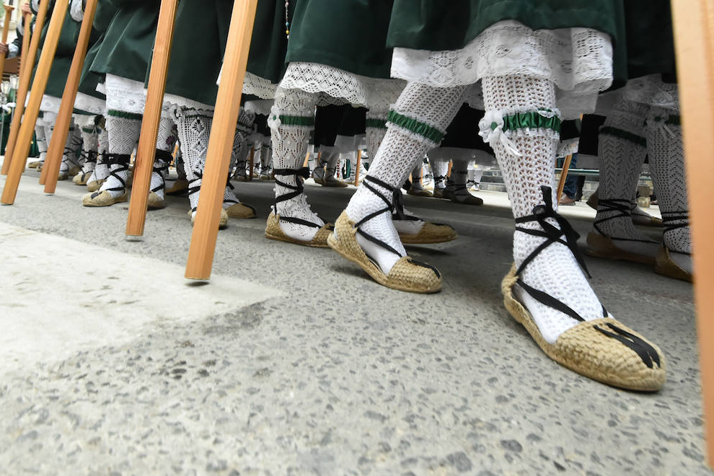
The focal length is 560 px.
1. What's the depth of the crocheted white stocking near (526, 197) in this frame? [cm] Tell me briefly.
105.2 cm.
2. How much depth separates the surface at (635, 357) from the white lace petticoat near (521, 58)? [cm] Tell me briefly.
It's 20.8 cm farther away.
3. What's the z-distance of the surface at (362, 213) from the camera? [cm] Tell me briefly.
127.3 cm from the camera.
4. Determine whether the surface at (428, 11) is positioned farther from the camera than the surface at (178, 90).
No.
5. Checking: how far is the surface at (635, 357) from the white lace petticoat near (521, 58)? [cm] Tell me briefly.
53.2 cm
